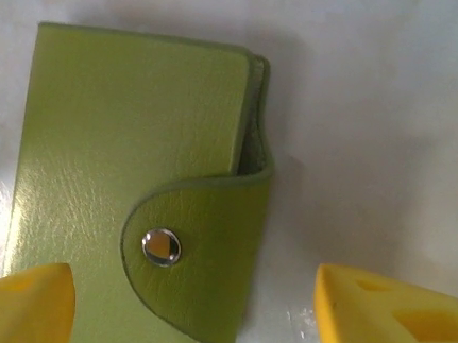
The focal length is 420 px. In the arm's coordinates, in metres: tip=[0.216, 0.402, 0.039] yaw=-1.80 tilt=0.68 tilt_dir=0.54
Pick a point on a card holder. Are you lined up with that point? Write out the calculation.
Card holder: at (133, 154)
Going straight down, the gripper lands at: (217, 271)
Offset right in the picture ≈ -0.024 m
Offset up in the picture ≈ 0.029 m
Picture right, in the arm's axes = (cos(yaw), sin(yaw)) = (cos(-1.80), sin(-1.80)) = (-0.227, -0.974)
Picture up, in the arm's axes = (-sin(yaw), cos(yaw)) = (0.974, -0.227)
Move = offset right · picture right + offset up · picture up = -0.024 · (-0.227, -0.974) + 0.029 · (0.974, -0.227) = (0.034, 0.017) m
Target = tip + move = (0.216, 0.402) + (0.034, 0.017) = (0.250, 0.419) m
Distance to move = √(0.034² + 0.017²) = 0.038 m
Lined up (within 0.02 m)? 0.038 ≥ 0.02, so no
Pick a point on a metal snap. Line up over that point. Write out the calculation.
Metal snap: at (162, 246)
Going straight down, the gripper lands at: (217, 271)
Offset right in the picture ≈ -0.013 m
Offset up in the picture ≈ 0.006 m
Picture right, in the arm's axes = (cos(yaw), sin(yaw)) = (cos(-1.80), sin(-1.80)) = (-0.227, -0.974)
Picture up, in the arm's axes = (-sin(yaw), cos(yaw)) = (0.974, -0.227)
Move = offset right · picture right + offset up · picture up = -0.013 · (-0.227, -0.974) + 0.006 · (0.974, -0.227) = (0.009, 0.011) m
Target = tip + move = (0.216, 0.402) + (0.009, 0.011) = (0.225, 0.413) m
Distance to move = √(0.009² + 0.011²) = 0.014 m
Lined up to begin with (within 0.02 m)? 0.014 < 0.02, so yes
